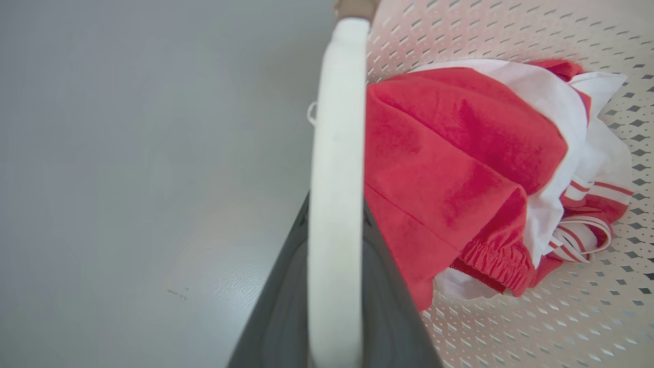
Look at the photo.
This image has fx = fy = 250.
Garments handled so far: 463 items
How much is the distance from the surface at (124, 246) to the clothing at pixel (449, 169), in cm? Reply in plain English.
=> Best guess: 23.0 cm.
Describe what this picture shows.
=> A view from above shows red and white clothes in a pale perforated basket on a plain grey surface, with a blurry white and dark gripper part in front of the camera.
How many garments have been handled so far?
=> 463 items have been handled so far.
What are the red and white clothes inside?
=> The red and white clothes are inside a pale basket with holes in it.
What is the depth value of the surface at (291, 179), in cm? Reply in plain English.
=> It's roughly 19.7 cm from the lens.
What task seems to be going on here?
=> It looks like laundry is being handled, with clothes being put into or taken out of a container.
